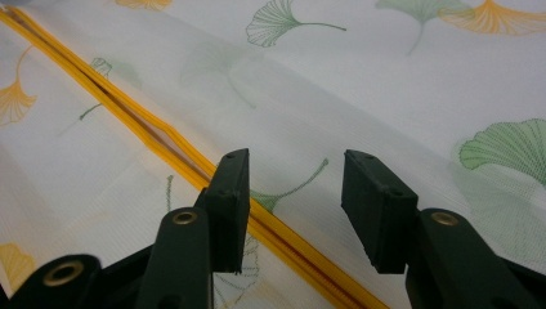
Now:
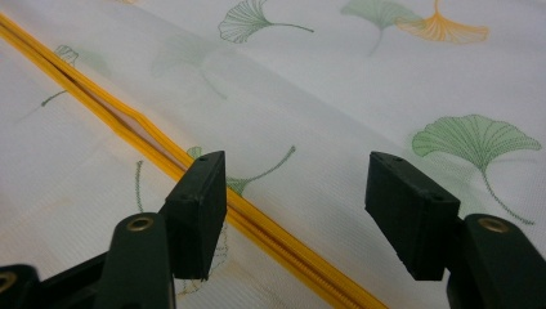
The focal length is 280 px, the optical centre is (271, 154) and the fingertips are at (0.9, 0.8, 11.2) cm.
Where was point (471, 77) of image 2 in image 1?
[533, 74]
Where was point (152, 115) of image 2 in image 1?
[181, 127]
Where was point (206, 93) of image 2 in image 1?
[235, 102]
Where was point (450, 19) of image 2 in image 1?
[505, 7]
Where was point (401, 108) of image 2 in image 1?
[446, 114]
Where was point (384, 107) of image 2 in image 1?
[426, 113]
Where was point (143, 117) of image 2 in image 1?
[172, 129]
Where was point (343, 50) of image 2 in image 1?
[379, 50]
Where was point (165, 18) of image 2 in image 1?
[193, 24]
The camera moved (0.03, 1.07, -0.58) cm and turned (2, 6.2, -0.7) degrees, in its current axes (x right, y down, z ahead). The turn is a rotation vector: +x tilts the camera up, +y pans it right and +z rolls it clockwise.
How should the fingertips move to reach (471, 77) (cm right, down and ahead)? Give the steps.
Same point in image 1: (533, 74)
Lens distortion: small
Corrected for the turn = (533, 74) rotated by (-2, -6.2, 0.7) degrees = (480, 94)
Disparity in y = 94 − 77 = 17 px
Pixels from centre = 94 − 154 = -60 px
Depth = (focal length × move down − pixels from centre × move ahead) / disparity = (280 × 1.07 − (-60) × (-0.58)) / 17 = (299.6 − 34.8) / 17 = 264.8 / 17 = 15.6 cm
Right of the camera ≈ 11.3 cm
Down from the camera ≈ -4.3 cm
Offset = (right, down, depth) − fingertips = (11.3, -4.3, 15.6) − (0.9, 0.8, 11.2) = (10.4, -5.1, 4.4) cm
Between the fingers? no
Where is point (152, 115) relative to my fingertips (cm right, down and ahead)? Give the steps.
Same point in image 1: (181, 127)
Lens distortion: small
Corrected for the turn = (181, 127) rotated by (-2, -6.2, 0.7) degrees = (147, 135)
Disparity in y = 135 − 115 = 20 px
Pixels from centre = 135 − 154 = -19 px
Depth = (focal length × move down − pixels from centre × move ahead) / disparity = (280 × 1.07 − (-19) × (-0.58)) / 20 = (299.6 − 11.02) / 20 = 288.58 / 20 = 14.4 cm
Right of the camera = (x − centre x) × depth / focal length = (152 − 271) × 14.4 / 280 = -6.1 cm
Down from the camera = (y − centre y) × depth / focal length = (115 − 154) × 14.4 / 280 = -2.0 cm
Offset = (right, down, depth) − fingertips = (-6.1, -2.0, 14.4) − (0.9, 0.8, 11.2) = (-7.0, -2.8, 3.2) cm
Between the fingers? no
